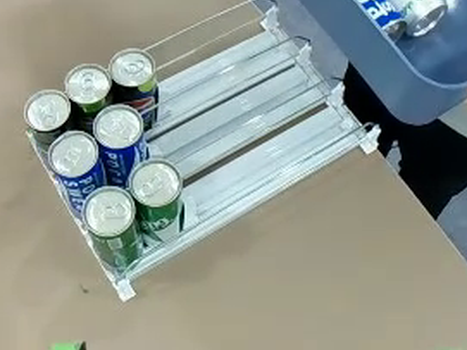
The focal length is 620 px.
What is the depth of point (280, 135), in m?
0.79
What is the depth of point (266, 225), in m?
0.75
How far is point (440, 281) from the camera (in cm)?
73.7
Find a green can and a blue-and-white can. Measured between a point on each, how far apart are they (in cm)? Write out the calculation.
Green can: at (107, 207), depth ≈ 59.0 cm
Blue-and-white can: at (119, 126), depth ≈ 62.6 cm
Gap in the image plane ≈ 8.2 cm
Depth gap = 62.6 − 59.0 = 3.6 cm
Straight-line distance = √(gap in the image plane² + depth gap²) = √(8.2² + 3.6²) = 9.0 cm
